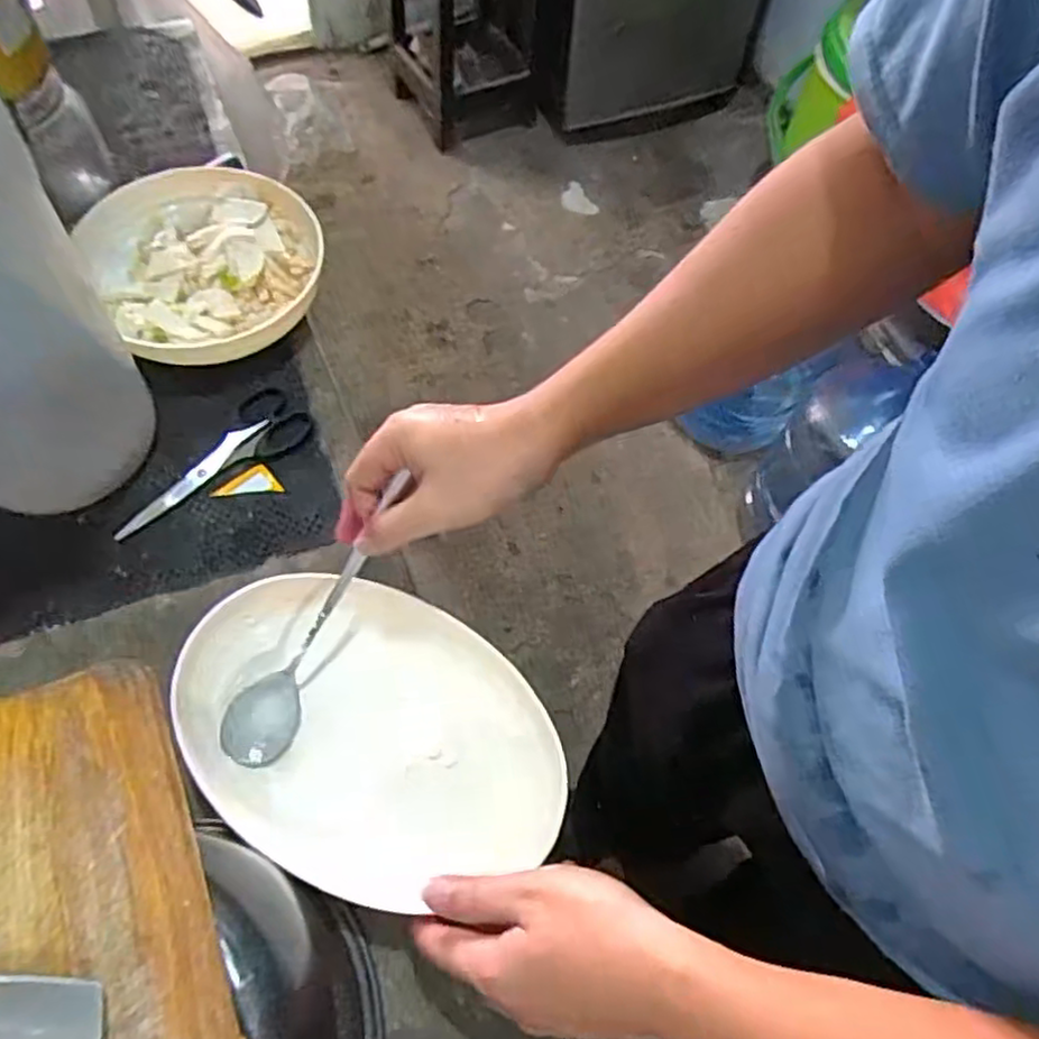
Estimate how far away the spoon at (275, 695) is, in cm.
44.8
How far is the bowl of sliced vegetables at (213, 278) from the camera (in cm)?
60.1
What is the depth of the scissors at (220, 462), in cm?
54.6
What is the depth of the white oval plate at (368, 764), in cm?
44.4
